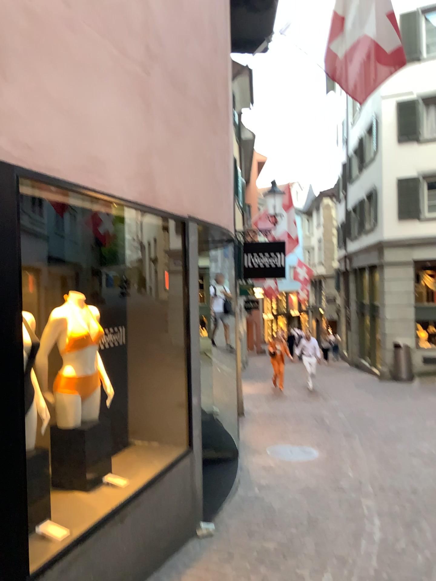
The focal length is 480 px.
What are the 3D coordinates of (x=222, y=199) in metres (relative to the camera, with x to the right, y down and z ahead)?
(0.05, -0.78, 4.47)

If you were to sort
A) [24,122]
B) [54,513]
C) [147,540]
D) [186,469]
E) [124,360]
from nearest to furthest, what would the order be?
1. [24,122]
2. [54,513]
3. [147,540]
4. [186,469]
5. [124,360]

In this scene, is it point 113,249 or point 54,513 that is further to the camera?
point 113,249

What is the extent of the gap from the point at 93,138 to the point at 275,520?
3226 millimetres

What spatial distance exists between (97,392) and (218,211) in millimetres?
1965

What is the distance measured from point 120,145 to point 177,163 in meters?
0.84

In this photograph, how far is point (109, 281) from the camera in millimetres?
3838

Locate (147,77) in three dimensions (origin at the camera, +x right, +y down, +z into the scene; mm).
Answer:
(-470, -1401, 3260)

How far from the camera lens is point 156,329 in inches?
150

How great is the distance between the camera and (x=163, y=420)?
3.82 meters

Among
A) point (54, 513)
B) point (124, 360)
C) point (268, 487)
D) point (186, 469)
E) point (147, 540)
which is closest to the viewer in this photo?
point (54, 513)

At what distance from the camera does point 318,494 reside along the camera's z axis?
14.8 feet

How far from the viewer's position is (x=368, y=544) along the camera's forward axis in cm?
349

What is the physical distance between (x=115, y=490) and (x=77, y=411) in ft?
1.86

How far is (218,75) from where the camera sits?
4531 mm

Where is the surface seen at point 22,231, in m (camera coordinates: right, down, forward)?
(-0.87, -0.24, 2.17)

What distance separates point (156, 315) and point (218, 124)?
1935mm

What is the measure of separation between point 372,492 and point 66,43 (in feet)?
14.7

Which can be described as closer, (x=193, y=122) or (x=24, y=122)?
(x=24, y=122)

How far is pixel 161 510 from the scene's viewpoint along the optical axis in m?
3.29

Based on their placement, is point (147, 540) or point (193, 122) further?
point (193, 122)

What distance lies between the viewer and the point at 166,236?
3.80 m

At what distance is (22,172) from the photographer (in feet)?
6.97
